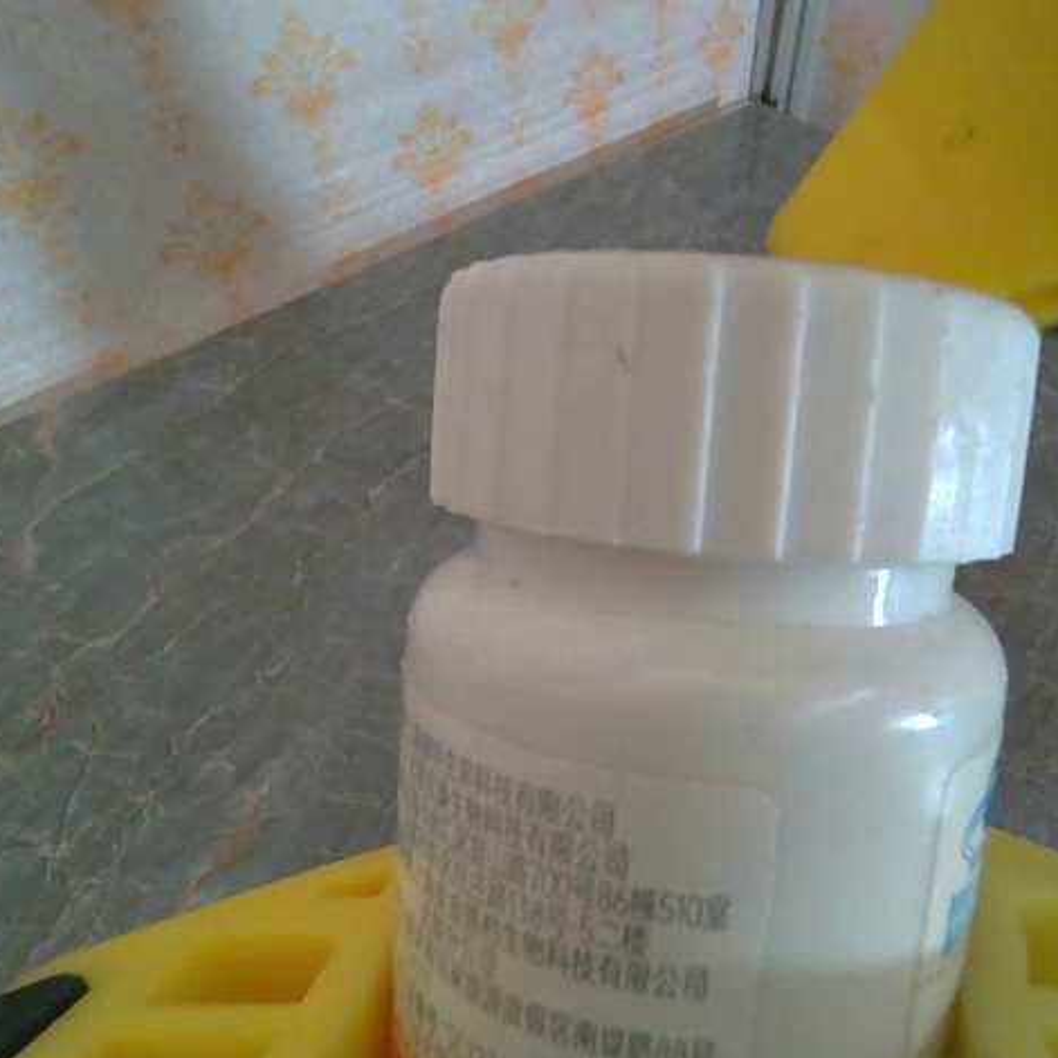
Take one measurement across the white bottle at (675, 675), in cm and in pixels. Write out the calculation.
Physical span ~ 4.2 cm
Endpoints: (406, 649), (1001, 708)
Span in the image = sqrt((1001 - 406)**2 + (708 - 649)**2) = 598 px
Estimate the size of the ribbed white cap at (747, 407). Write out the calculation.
Physical span ~ 4.1 cm
Endpoints: (436, 380), (1027, 432)
Span in the image = sqrt((1027 - 436)**2 + (432 - 380)**2) = 593 px
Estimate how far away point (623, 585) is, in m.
0.055
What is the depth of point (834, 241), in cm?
10.2
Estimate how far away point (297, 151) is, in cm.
46.4
